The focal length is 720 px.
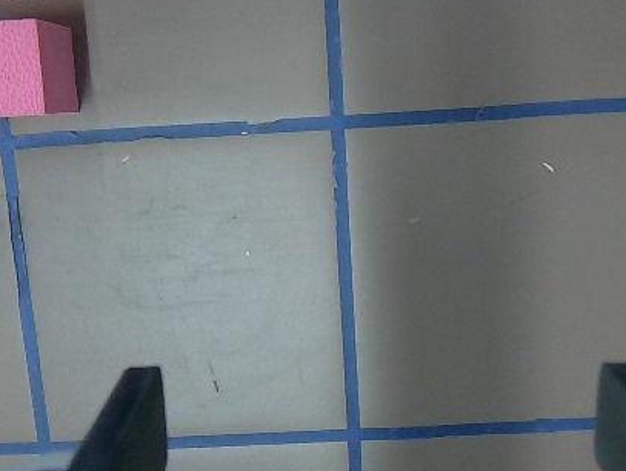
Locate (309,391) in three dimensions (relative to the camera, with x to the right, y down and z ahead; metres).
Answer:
(-0.002, 0.118, 0.550)

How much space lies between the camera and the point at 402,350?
1.768 ft

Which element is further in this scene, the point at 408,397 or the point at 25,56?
the point at 408,397

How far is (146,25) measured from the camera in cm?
49.7

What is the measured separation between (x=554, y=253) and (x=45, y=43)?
1.231 ft

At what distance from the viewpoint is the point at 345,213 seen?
20.41 inches

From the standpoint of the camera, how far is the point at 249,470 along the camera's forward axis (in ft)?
1.86

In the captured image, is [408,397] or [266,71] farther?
[408,397]

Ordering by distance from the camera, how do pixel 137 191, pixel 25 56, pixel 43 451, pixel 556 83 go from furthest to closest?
pixel 43 451, pixel 137 191, pixel 556 83, pixel 25 56

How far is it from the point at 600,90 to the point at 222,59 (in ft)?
0.86

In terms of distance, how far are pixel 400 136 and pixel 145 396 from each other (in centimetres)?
39.7

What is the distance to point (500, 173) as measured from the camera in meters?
0.51

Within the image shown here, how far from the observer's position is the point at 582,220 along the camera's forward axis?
1.676 feet

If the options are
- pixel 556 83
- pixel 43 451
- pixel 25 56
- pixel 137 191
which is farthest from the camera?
pixel 43 451

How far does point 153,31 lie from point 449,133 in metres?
0.22

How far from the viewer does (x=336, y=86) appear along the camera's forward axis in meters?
0.50

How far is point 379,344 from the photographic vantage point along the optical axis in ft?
1.77

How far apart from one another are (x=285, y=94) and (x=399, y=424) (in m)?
0.26

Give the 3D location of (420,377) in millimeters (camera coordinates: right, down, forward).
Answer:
(81, 106, 543)

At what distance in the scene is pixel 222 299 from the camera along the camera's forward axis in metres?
0.54

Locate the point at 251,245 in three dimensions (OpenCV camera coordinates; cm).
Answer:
(-4.5, 0.7, 52.7)

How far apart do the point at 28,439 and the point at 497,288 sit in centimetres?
37.7

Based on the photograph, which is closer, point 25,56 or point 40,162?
point 25,56
